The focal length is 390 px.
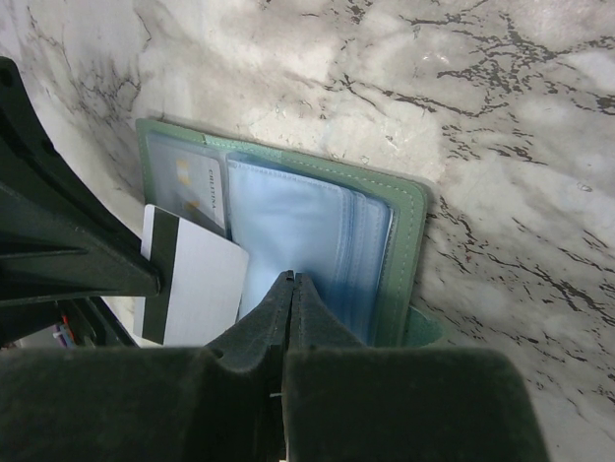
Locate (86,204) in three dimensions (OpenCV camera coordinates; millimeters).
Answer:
(-102, -12, 178)

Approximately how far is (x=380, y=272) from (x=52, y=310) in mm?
429

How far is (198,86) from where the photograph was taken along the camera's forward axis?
0.17 meters

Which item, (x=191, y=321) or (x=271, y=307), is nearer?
(x=271, y=307)

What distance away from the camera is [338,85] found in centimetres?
12.3

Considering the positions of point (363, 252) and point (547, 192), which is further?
point (363, 252)

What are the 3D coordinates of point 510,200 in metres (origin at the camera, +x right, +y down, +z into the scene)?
(0.053, -0.008, 0.099)

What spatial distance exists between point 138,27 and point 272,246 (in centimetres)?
12.9

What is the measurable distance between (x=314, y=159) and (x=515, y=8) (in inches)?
2.82

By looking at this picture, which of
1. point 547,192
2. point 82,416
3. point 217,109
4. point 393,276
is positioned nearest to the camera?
point 82,416

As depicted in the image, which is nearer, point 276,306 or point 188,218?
point 276,306

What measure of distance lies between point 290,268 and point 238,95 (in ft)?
0.24

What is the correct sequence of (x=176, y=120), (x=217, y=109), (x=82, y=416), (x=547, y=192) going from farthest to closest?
(x=176, y=120), (x=217, y=109), (x=547, y=192), (x=82, y=416)

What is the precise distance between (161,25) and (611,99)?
6.82 inches

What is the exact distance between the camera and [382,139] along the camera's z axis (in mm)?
118

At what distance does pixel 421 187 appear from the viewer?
0.11 meters

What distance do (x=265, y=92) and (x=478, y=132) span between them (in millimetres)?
80

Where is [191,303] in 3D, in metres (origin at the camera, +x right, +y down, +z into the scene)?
(-0.057, 0.036, 0.192)

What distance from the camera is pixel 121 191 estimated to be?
10.06 inches

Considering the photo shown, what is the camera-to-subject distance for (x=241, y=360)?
70 mm

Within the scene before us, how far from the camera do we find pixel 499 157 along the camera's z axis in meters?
0.10

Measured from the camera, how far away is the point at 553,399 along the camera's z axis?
10.7cm

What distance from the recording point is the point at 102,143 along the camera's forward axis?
25.2 cm
